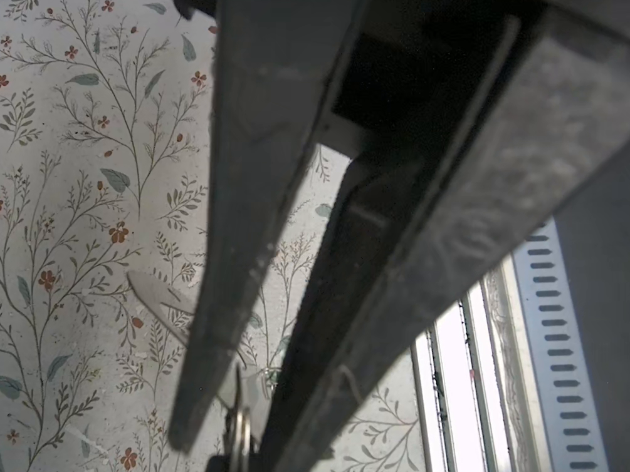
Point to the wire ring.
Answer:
(239,433)

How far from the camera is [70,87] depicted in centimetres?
39.2

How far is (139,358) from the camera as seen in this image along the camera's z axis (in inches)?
13.37

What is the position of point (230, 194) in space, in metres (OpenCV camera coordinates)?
(-0.013, -0.006, 0.060)

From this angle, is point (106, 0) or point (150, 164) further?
point (106, 0)

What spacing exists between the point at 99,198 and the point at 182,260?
0.323ft

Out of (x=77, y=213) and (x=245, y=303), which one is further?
(x=77, y=213)

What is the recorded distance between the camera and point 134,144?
385 mm

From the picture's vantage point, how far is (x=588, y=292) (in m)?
0.398

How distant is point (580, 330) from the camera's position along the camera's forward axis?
1.278ft

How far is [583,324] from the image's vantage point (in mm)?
391

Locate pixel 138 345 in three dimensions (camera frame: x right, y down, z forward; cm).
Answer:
(-15.2, 8.9, 34.2)

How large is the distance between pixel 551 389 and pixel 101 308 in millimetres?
373

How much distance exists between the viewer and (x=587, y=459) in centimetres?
36.6

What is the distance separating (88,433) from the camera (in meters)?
0.320

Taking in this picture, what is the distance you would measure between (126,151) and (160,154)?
34 mm

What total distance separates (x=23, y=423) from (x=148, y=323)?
130 millimetres
